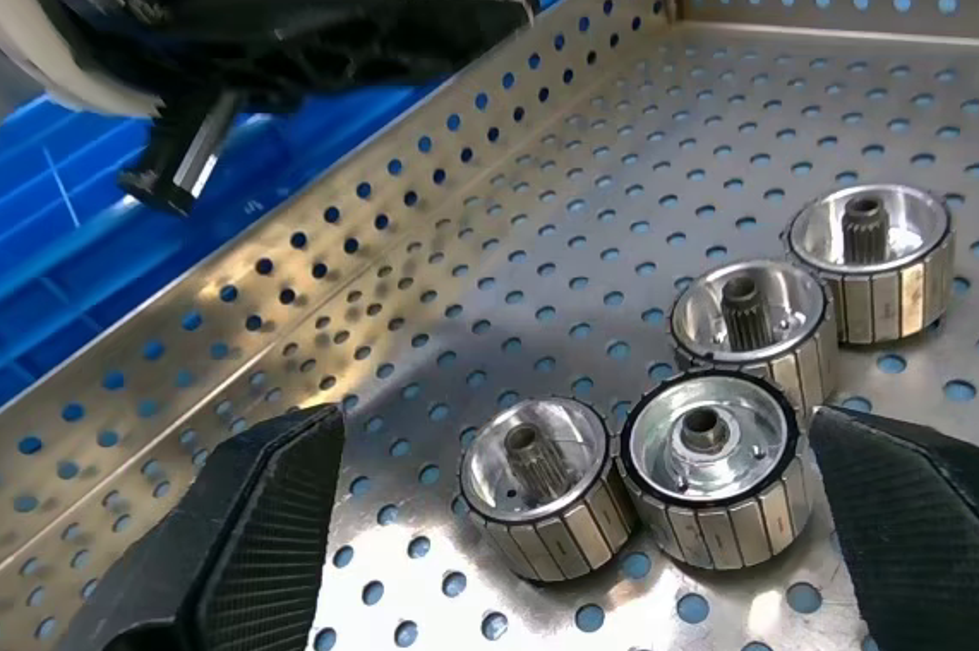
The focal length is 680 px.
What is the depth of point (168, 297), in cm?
21.6
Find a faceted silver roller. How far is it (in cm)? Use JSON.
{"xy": [544, 492], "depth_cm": 13.8}
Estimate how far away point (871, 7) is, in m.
0.247
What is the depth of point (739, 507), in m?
0.121
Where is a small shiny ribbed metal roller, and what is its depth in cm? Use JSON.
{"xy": [715, 470], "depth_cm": 12.7}
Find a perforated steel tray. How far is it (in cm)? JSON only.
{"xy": [498, 256], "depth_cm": 23.5}
